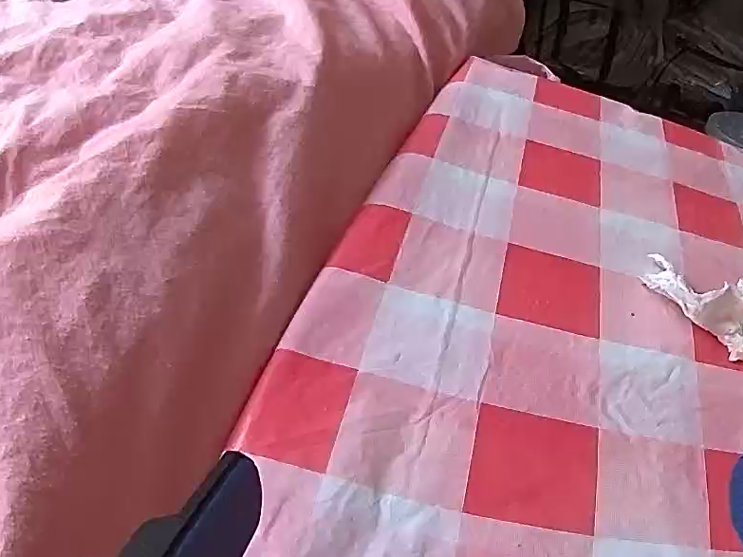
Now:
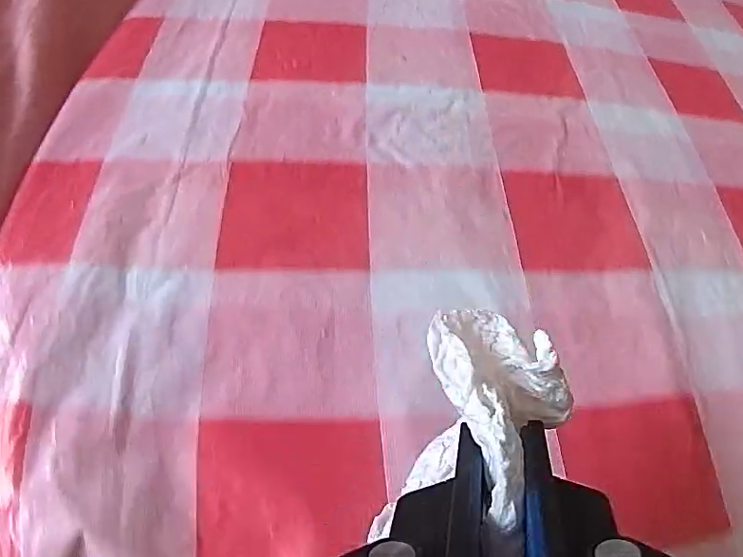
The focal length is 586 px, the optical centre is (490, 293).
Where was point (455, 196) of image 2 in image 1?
[667, 473]
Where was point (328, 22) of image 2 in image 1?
[565, 258]
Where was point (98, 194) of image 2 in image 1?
[353, 408]
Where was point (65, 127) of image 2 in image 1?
[315, 317]
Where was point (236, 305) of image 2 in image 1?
[480, 547]
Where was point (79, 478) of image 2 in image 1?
out of view
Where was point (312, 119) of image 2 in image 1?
[553, 371]
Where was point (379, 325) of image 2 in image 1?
out of view
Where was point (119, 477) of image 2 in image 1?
out of view
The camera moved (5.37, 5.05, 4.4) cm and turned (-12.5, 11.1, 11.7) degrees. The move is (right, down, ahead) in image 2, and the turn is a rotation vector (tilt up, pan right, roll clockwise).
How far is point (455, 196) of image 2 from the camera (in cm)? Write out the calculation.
In image 1: (667, 473)
Lens distortion: too large to triangulate
Depth by eye: about 23.1 cm
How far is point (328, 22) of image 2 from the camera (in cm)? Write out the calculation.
In image 1: (565, 258)
Lens distortion: too large to triangulate
Depth by eye: about 27.8 cm
